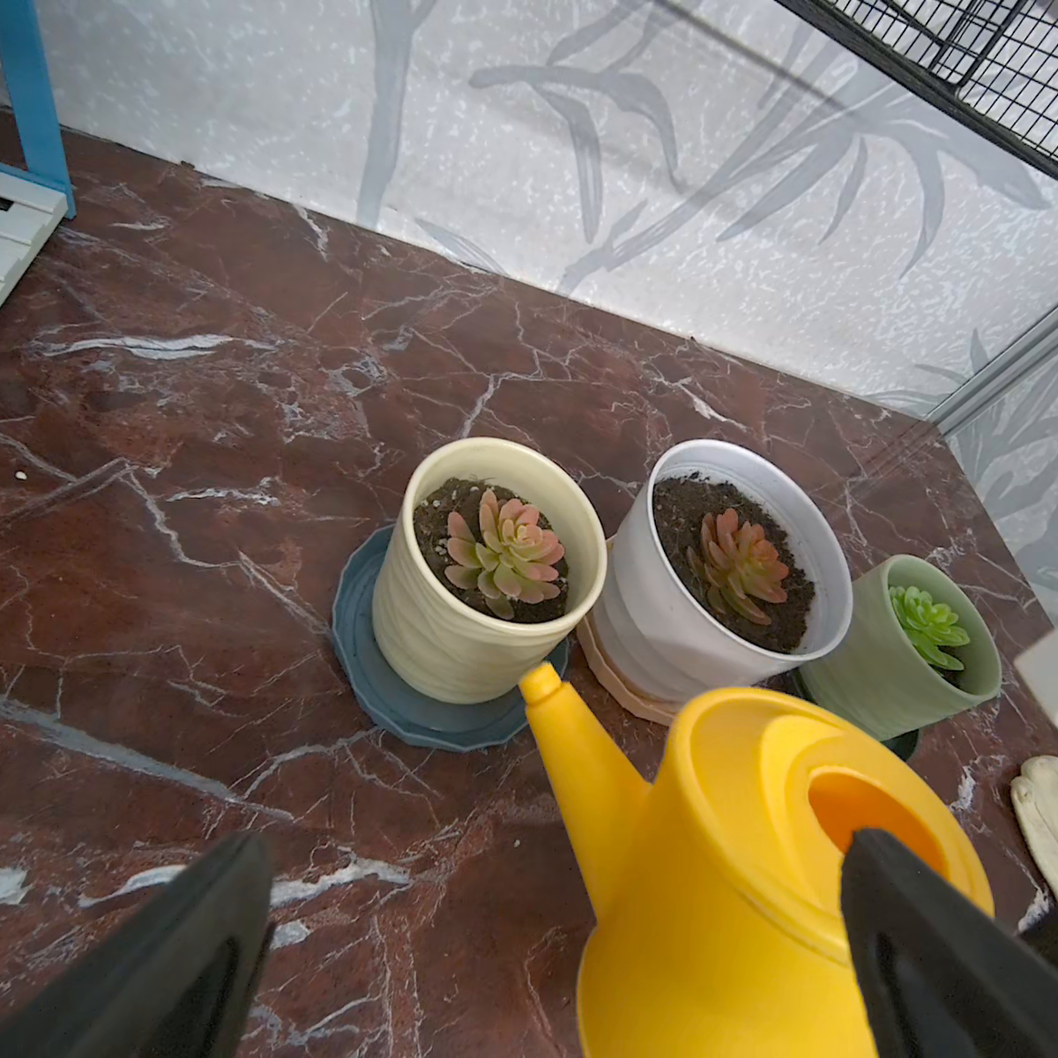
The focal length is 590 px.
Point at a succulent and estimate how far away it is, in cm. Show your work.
Pixel: (740, 567)
Endpoints: (702, 545), (785, 598)
Apparent size = √((785 − 702)² + (598 − 545)²) = 98 px
Physical size ≈ 5.8 cm
Depth = focal length × physical size ÷ apparent size = 590 × 5.8 ÷ 98 = 34.9 cm
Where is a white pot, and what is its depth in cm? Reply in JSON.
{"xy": [458, 651], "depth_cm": 26.8}
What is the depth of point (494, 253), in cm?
58.8
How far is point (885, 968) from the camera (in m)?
0.085
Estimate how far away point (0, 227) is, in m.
0.345
